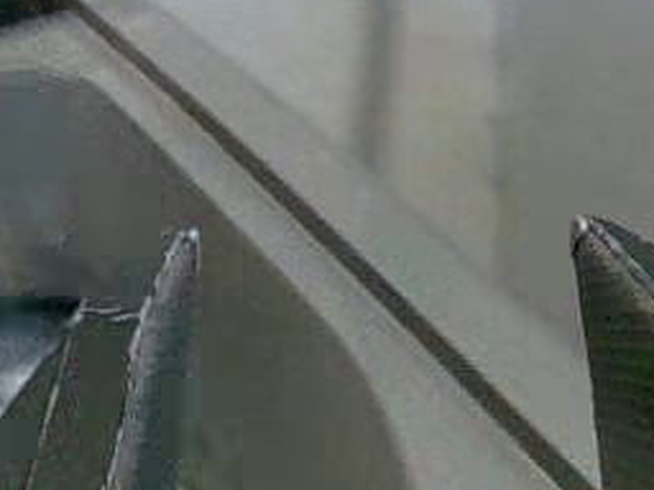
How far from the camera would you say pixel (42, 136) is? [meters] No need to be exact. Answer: 0.31
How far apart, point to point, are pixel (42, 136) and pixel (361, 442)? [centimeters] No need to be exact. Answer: 15
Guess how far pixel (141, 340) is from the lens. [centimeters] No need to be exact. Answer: 9
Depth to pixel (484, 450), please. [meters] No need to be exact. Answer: 0.20
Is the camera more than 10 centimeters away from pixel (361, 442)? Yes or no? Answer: yes
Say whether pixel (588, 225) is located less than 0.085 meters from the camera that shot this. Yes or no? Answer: no
